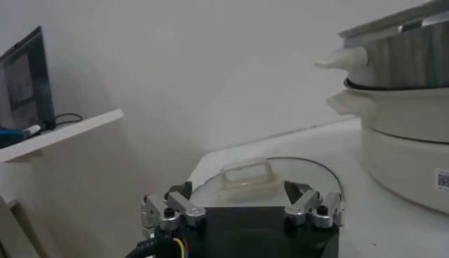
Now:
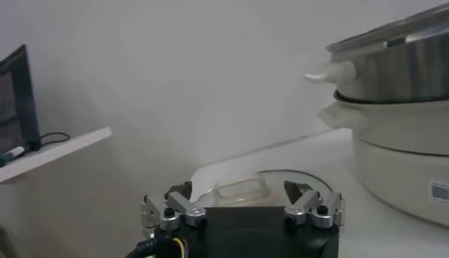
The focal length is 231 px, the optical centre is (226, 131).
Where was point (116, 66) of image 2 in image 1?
[127, 49]
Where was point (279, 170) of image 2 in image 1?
[287, 158]
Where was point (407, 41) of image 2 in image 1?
[423, 24]
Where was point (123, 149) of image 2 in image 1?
[133, 132]
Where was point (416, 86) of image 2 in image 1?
[429, 72]
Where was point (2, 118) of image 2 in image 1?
[19, 98]
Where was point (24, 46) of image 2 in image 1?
[39, 28]
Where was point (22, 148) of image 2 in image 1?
[39, 127]
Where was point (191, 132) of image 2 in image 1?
[200, 117]
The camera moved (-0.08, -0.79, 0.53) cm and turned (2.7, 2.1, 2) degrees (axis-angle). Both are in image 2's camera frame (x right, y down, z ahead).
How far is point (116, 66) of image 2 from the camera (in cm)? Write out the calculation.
Same point in image 1: (127, 49)
Lens distortion: small
Without the rotation = (127, 49) rotated by (-2.7, -2.1, -2) degrees = (116, 63)
Disparity in y = 63 − 66 = -3 px, too small to triangulate
Depth ≈ 66.6 cm
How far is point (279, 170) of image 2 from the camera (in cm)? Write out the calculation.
Same point in image 1: (287, 158)
Lens distortion: small
Without the rotation = (287, 158) rotated by (-2.7, -2.1, -2) degrees = (279, 167)
Disparity in y = 167 − 170 = -3 px, too small to triangulate
Depth ≈ 50.3 cm
